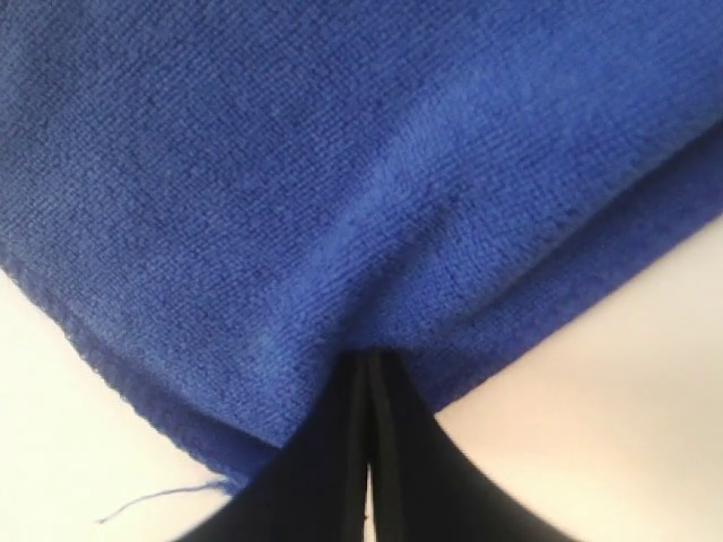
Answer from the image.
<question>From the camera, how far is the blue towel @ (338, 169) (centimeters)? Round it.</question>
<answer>About 11 cm</answer>
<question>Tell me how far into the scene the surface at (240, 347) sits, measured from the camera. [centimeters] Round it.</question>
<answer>About 12 cm</answer>
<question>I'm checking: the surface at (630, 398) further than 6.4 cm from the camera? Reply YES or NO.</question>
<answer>YES</answer>
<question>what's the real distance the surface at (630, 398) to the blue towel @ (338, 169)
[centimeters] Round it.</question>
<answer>About 8 cm</answer>
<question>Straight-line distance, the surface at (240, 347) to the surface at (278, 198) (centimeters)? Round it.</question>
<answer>About 3 cm</answer>
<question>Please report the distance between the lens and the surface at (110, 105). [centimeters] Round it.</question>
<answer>About 11 cm</answer>
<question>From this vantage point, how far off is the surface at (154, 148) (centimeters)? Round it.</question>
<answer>About 12 cm</answer>
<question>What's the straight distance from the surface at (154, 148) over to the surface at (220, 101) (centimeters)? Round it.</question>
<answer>About 2 cm</answer>
